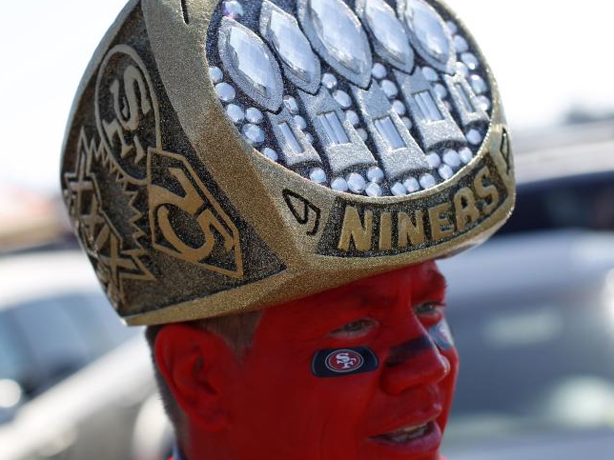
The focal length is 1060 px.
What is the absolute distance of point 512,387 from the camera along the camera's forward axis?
13.4 feet

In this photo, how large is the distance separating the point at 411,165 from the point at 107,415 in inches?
166

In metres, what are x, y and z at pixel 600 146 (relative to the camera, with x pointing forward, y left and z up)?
(7.80, -2.15, 0.62)

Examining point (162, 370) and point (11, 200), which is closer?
point (162, 370)

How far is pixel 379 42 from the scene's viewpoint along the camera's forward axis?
152 centimetres

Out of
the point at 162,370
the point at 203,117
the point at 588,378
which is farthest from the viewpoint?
the point at 588,378

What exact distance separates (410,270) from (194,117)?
0.42 metres

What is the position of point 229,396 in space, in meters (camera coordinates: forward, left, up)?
(1.60, 0.12, -0.25)

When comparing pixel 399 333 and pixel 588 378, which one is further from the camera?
pixel 588 378

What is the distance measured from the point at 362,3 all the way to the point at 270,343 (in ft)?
1.69

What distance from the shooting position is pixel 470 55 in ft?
5.35

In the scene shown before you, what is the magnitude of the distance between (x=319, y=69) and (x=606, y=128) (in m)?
12.9

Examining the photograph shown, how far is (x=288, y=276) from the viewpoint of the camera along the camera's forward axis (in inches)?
54.6

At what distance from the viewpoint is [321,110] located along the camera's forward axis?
1417mm

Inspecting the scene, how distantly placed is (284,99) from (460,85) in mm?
314

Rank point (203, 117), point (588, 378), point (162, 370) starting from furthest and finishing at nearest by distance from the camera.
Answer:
point (588, 378), point (162, 370), point (203, 117)

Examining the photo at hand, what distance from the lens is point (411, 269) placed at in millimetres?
1577

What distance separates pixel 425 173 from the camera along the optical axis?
1464mm

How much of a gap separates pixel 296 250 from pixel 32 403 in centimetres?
386

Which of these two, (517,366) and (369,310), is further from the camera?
(517,366)

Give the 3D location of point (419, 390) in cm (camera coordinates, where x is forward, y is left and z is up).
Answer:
(156, -16, -24)

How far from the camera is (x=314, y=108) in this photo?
4.63 feet

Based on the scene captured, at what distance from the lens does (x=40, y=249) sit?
32.3 feet
